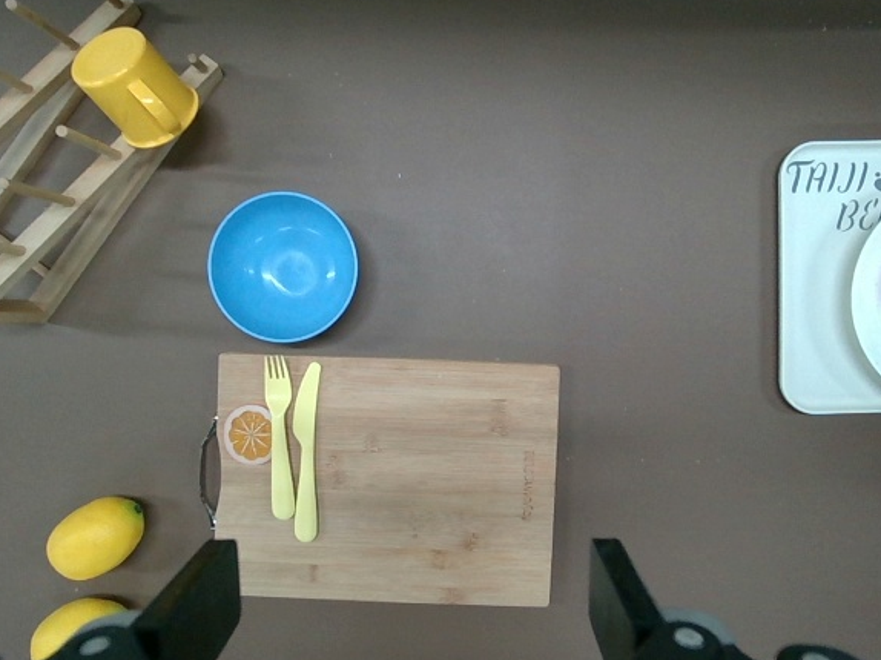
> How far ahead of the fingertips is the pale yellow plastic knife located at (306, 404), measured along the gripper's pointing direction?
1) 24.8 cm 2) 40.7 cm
2
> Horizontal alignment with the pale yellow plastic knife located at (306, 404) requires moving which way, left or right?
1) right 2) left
2
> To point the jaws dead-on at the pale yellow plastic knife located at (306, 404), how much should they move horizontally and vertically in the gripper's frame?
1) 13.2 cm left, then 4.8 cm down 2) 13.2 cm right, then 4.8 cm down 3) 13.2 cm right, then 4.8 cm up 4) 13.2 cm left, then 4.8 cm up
1
